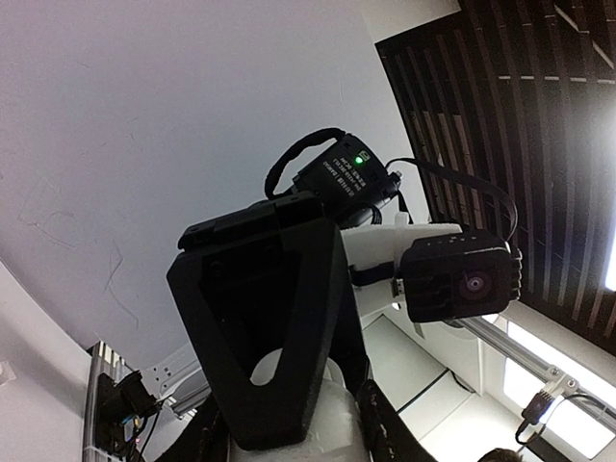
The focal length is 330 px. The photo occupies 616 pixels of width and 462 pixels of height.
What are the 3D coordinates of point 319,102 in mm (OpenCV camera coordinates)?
(42, -271, 689)

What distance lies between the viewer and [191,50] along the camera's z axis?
1.801 feet

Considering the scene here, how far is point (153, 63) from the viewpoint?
20.83 inches

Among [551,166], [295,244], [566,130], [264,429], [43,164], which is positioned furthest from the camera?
[551,166]

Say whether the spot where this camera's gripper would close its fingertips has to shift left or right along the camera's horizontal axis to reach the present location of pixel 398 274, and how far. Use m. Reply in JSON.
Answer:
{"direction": "right", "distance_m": 0.044}

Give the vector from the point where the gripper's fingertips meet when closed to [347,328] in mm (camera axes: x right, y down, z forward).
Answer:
(20, -8, 39)

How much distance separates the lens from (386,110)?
2.511 ft

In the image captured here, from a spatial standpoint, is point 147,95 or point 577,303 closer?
point 147,95

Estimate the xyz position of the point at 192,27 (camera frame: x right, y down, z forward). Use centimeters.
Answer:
(-20.9, -38.2, 53.2)

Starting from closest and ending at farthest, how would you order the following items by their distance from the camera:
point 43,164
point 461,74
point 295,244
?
point 295,244 < point 43,164 < point 461,74

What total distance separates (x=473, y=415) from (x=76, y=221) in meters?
5.437

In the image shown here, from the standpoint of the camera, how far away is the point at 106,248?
1.971 ft

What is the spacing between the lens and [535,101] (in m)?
1.357

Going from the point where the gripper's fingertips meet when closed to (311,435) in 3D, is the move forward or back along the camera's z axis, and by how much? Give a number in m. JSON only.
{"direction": "back", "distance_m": 0.027}

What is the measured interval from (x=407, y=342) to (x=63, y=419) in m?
5.821

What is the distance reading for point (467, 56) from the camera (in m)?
1.570

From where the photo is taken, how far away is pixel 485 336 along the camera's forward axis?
57.9cm

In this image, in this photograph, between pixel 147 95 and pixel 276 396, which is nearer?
pixel 276 396

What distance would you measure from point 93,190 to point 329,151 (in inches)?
21.70

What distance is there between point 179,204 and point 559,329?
2800 mm

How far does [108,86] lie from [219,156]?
27.0 cm

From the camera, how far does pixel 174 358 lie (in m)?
0.532

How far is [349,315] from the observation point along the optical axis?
0.130 metres

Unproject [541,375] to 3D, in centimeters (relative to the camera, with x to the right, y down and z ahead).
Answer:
(44.7, 27.9, 44.8)

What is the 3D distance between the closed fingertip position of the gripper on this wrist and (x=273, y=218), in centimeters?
6.6

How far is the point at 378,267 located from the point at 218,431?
101mm

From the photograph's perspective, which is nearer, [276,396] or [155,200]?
[276,396]
